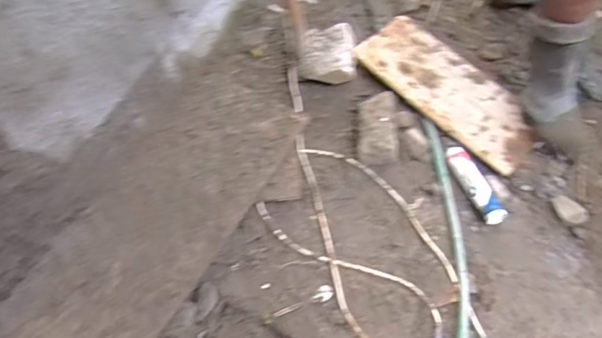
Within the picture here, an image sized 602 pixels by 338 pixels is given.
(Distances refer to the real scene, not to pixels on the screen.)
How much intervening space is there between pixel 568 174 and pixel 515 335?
1.526ft

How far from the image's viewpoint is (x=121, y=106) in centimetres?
125.7

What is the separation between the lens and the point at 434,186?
1.32 meters

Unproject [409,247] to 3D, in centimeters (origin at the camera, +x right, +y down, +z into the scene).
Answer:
(28.3, 20.5, 124.4)

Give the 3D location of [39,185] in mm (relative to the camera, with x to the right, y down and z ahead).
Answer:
(-598, 38, 1093)

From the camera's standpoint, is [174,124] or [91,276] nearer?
[91,276]

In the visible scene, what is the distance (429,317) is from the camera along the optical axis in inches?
45.31

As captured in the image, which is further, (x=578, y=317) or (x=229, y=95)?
(x=229, y=95)

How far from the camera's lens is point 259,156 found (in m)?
1.32

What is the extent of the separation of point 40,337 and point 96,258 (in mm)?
211

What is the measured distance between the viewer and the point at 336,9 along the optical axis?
1667mm

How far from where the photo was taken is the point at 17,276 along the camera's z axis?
1.14 meters

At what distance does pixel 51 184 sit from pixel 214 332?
0.53 meters

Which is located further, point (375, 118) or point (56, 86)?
point (375, 118)

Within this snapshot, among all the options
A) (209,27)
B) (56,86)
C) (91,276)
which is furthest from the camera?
(209,27)

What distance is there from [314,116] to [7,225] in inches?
33.88

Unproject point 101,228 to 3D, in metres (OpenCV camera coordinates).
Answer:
(-0.518, 0.154, 1.241)

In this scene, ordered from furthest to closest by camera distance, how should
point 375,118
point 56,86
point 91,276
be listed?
point 375,118, point 91,276, point 56,86

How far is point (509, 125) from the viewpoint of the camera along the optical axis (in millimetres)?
1351

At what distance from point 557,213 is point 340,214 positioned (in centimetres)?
56.7

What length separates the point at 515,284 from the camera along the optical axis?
1190 mm

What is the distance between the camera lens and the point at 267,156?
4.354 feet

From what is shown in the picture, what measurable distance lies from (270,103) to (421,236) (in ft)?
1.94
